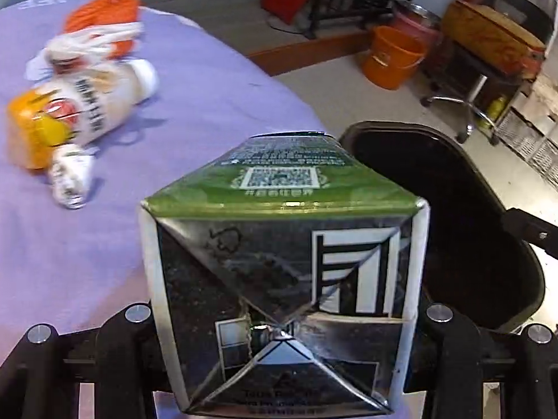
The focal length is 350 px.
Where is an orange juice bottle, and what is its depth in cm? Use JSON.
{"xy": [73, 109], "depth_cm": 22.0}
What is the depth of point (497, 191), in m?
1.422
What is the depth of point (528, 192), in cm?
149.3
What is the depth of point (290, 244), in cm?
6.0
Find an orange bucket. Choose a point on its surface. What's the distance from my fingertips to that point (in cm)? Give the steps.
Where the fingertips would meet: at (293, 249), depth ≈ 13.1 cm
Orange bucket: at (396, 55), depth ≈ 163.9 cm
Forward = object depth - fingertip depth = 163.9 - 13.1 = 150.8 cm
Right of the fingertips ≈ 50.9 cm
Down from the fingertips ≈ -54.8 cm
Distance = √(forward² + right² + down²) = √(150.8² + 50.9² + (-54.8)²) = 168.3 cm
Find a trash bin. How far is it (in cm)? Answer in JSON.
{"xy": [481, 271], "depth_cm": 39.4}
